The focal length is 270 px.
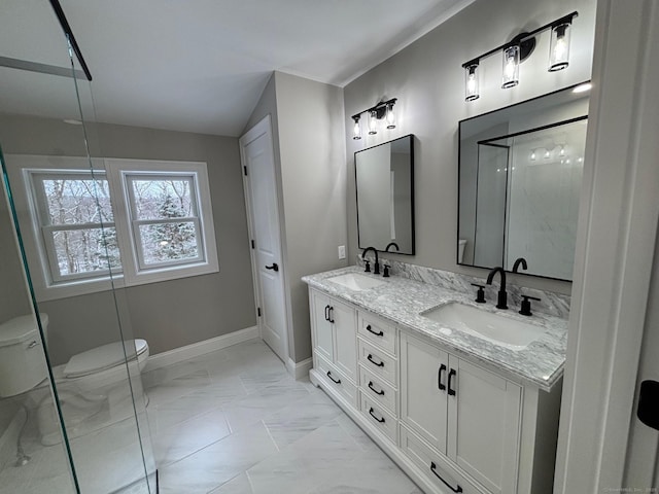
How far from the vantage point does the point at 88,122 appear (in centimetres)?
177

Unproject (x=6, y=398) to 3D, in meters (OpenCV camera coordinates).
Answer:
(-1.79, 0.84, 1.52)

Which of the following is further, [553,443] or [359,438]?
[359,438]

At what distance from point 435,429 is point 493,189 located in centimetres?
127

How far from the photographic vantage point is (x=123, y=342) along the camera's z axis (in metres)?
1.68

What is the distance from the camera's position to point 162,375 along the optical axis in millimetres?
2594

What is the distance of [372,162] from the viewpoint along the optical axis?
88.1 inches

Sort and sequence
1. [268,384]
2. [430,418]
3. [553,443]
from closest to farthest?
[553,443], [430,418], [268,384]

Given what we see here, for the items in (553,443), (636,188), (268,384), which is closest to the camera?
(636,188)

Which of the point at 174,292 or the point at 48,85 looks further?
the point at 174,292

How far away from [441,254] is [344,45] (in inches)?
62.1

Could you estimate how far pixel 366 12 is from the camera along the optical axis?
1.59m

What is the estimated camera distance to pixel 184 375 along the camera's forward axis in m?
2.57

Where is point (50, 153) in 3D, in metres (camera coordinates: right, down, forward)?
(-1.46, -0.49, 1.43)

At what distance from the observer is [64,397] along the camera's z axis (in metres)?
1.56

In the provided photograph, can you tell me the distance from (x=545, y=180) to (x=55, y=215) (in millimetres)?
2517

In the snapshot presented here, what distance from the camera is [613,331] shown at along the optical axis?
573mm

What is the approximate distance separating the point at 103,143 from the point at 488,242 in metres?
3.02

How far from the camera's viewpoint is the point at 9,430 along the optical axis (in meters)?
1.54

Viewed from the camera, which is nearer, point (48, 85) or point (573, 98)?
point (573, 98)

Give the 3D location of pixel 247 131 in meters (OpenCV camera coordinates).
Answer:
(-0.80, -1.13, 2.67)

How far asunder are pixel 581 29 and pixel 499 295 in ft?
3.98

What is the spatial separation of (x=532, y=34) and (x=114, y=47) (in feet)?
7.58
